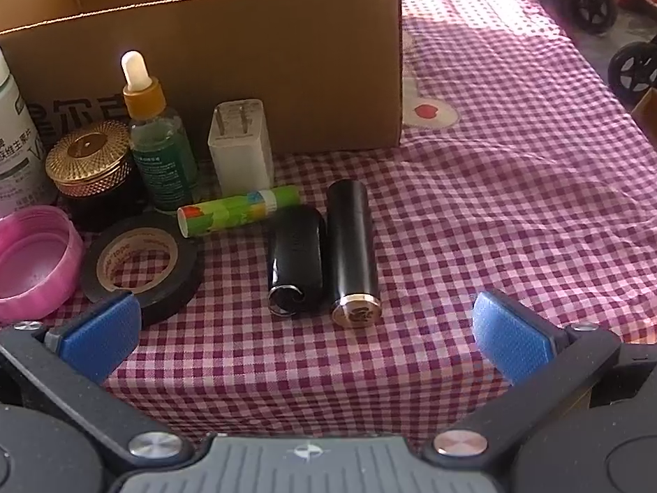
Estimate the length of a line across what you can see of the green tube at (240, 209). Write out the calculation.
True size ≈ 6.4 cm
Edges: (179, 224), (300, 196)
Size in pixels = √((300 - 179)² + (224 - 196)²) = 124 px
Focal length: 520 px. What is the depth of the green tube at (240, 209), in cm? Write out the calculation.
Depth = focal length × true size / size in pixels = 520 × 6.4 / 124 = 26.8 cm
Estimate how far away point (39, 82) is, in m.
0.285
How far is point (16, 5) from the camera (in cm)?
36.3
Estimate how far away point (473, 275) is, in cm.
23.4
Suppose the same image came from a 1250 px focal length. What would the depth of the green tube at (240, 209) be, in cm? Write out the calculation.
Depth = focal length × true size / size in pixels = 1250 × 6.4 / 124 = 64.5 cm
